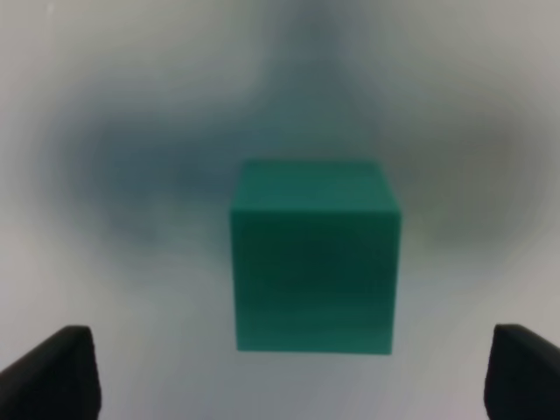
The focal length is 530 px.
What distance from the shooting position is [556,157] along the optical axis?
136 mm

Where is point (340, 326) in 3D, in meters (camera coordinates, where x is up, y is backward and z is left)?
(-0.027, -0.121, -0.014)

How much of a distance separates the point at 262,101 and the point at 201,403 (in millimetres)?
90

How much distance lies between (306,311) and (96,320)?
0.214 ft

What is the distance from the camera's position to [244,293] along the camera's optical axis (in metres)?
0.119

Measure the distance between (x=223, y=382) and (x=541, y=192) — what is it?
0.101m

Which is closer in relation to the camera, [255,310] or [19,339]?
[255,310]

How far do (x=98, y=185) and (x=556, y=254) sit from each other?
12.2 cm

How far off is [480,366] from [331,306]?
6.2cm

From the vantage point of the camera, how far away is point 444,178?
137mm

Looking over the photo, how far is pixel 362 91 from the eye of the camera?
130mm

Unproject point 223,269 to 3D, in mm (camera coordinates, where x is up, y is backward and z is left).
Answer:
(-17, -146, 15)

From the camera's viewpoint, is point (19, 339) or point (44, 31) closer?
point (44, 31)

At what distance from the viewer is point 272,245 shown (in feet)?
0.379

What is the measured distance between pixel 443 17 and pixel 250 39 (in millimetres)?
46

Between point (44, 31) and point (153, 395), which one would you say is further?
point (153, 395)

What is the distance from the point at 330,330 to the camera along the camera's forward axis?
0.398 ft

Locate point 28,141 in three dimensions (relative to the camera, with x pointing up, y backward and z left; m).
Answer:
(0.017, -0.135, 0.063)

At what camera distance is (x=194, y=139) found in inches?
5.29

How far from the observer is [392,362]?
15.4cm

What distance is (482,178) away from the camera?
0.137 meters
